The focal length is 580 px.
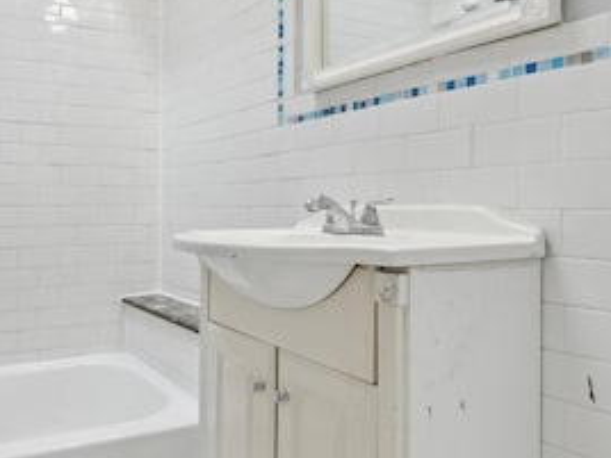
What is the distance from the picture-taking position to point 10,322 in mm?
2031

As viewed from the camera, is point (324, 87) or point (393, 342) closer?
point (393, 342)

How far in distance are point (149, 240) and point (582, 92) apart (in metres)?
1.75

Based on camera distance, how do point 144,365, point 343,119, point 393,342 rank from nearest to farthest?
point 393,342 < point 343,119 < point 144,365

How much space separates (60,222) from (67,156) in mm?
272

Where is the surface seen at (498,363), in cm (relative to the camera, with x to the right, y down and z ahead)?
(30, 22, 108)

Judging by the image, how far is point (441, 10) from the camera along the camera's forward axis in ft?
4.40

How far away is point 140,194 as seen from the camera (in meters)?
2.39

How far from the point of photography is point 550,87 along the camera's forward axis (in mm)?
1136

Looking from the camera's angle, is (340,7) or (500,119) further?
(340,7)

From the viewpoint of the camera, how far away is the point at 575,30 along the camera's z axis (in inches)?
43.9

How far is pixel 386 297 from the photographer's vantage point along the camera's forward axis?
3.14 ft

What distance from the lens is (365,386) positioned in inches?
39.1

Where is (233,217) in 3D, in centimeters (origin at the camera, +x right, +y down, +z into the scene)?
(-26, -4, 199)

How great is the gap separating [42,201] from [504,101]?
5.49 feet

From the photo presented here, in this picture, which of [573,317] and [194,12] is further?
[194,12]

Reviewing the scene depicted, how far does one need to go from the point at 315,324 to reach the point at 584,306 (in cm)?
43

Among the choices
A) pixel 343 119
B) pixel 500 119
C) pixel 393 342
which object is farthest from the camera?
pixel 343 119

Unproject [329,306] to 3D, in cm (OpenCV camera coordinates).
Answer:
(3, 13, 105)

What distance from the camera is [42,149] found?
211 cm

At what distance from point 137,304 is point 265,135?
2.88 ft

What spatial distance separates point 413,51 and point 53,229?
4.97 feet

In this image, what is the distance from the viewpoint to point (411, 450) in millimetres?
945
